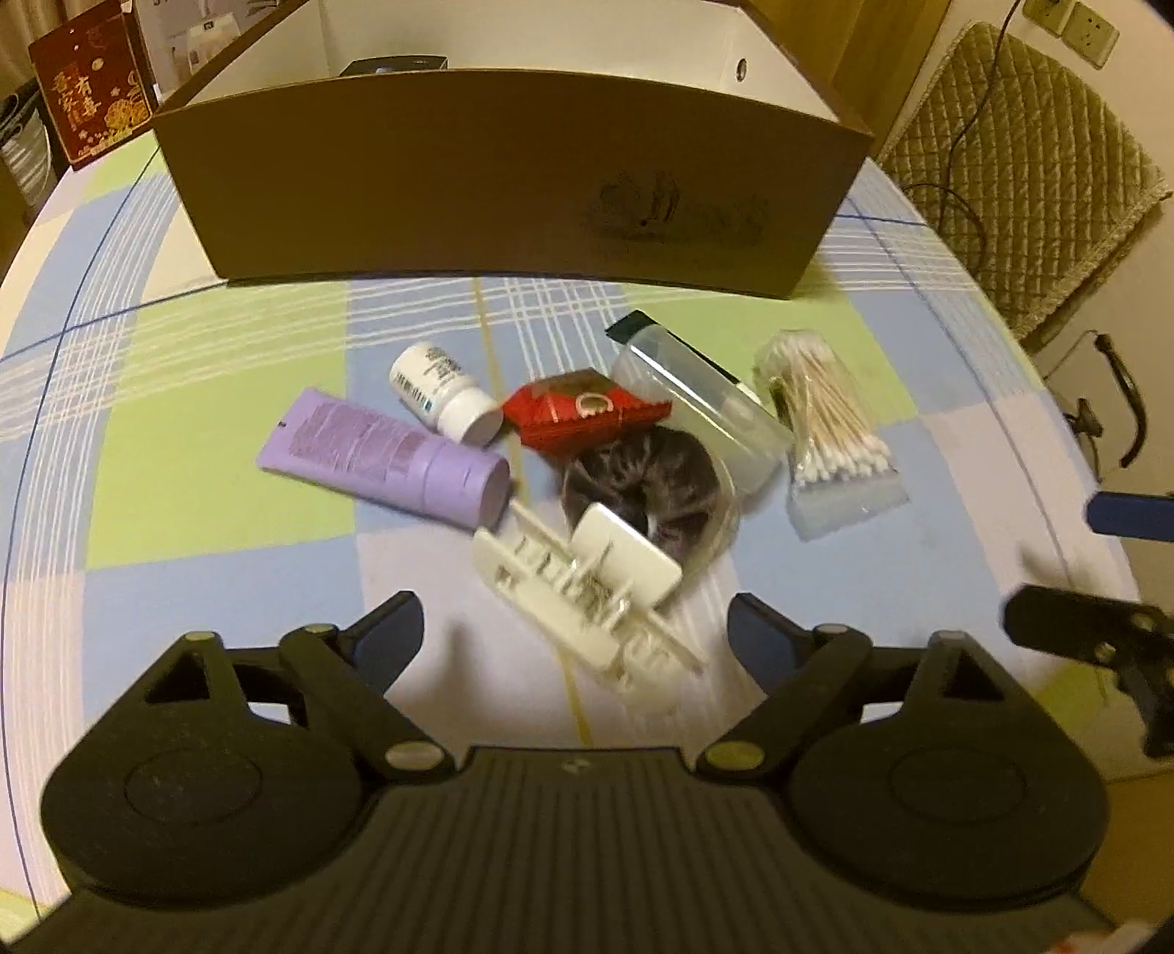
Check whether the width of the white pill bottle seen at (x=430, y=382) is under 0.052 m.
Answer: yep
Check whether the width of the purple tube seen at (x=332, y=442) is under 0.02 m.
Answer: nope
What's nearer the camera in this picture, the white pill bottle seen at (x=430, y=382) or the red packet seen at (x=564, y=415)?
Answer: the red packet
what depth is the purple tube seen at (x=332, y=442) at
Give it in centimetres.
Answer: Looks like 20.7 cm.
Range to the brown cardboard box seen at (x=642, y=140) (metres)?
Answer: Maybe 0.204 m.
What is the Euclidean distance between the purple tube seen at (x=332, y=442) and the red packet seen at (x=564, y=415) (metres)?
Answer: About 0.098 m, straight-line.
